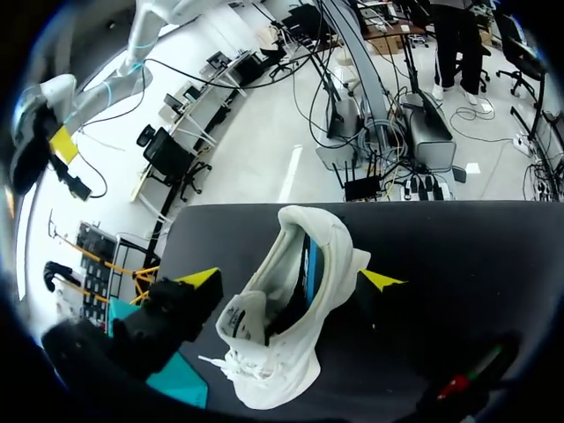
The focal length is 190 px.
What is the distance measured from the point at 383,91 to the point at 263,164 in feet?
4.32

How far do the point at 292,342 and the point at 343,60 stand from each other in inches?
74.23

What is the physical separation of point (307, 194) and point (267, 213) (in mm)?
1033

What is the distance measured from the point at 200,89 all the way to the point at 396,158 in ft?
12.69

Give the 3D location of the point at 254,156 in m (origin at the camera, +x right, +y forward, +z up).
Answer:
(-0.356, 2.000, 0.570)

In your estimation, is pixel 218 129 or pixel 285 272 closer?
pixel 285 272

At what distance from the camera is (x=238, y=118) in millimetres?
2933

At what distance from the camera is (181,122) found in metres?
2.40

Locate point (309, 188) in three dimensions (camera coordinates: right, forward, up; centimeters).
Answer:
(17.4, 136.3, 14.3)

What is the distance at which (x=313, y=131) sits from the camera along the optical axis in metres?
1.64

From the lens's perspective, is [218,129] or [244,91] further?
[244,91]

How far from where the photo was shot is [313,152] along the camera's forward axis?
1.52m

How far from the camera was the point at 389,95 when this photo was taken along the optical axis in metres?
0.78

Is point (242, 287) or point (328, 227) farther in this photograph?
point (242, 287)

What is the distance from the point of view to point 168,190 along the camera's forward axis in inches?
108.36

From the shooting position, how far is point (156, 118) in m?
2.44

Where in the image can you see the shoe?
(291, 327)

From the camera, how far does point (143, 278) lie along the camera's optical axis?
1744 millimetres
